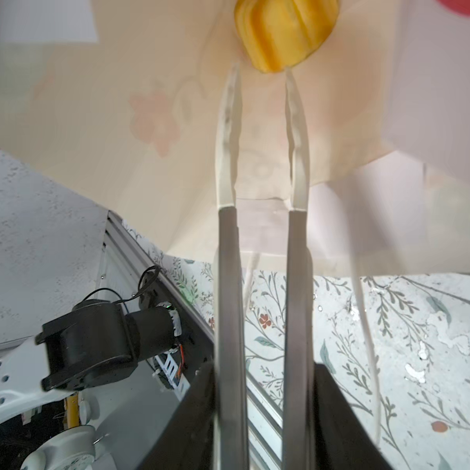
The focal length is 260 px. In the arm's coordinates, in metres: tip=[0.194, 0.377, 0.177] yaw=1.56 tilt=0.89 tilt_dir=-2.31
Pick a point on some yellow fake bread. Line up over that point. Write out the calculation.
Yellow fake bread: pixel (282, 28)
Where the gripper would land: (394, 307)
Error right in the picture: about -0.038 m
Error up in the picture: about 0.186 m
Picture right, in the arm's axes = (cos(yaw), sin(yaw)) = (cos(1.56), sin(1.56)) = (0.011, 1.000)
Picture up, in the arm's axes = (-sin(yaw), cos(yaw)) = (-1.000, 0.011)
Move = error right * picture right + error up * picture up = -0.038 * (0.011, 1.000) + 0.186 * (-1.000, 0.011) = (-0.186, -0.036) m
Goal = tip + move = (0.194, 0.377) + (-0.186, -0.036) = (0.008, 0.341) m
Distance to move = sqrt((-0.186)^2 + (-0.036)^2) = 0.189 m
Lined up before moving (within 0.02 m)? 0.189 >= 0.02, so no
